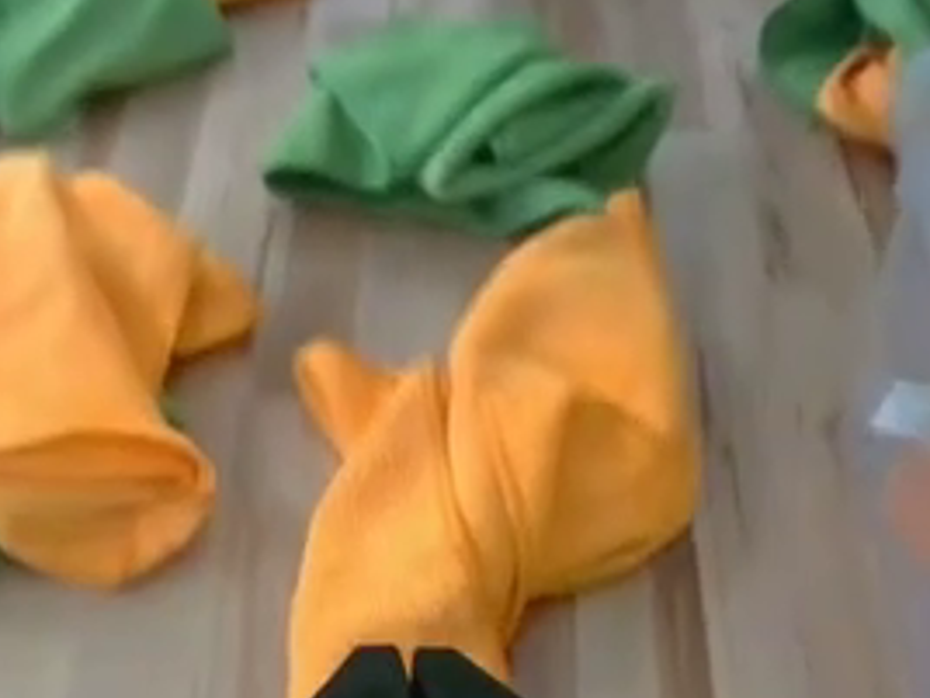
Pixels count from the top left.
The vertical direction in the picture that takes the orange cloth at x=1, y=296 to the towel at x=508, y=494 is down.
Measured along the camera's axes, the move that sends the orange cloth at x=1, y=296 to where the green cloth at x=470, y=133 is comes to 19.4cm right, 7.8cm up and 3.8cm forward.
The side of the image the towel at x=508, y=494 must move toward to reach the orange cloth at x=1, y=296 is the left.
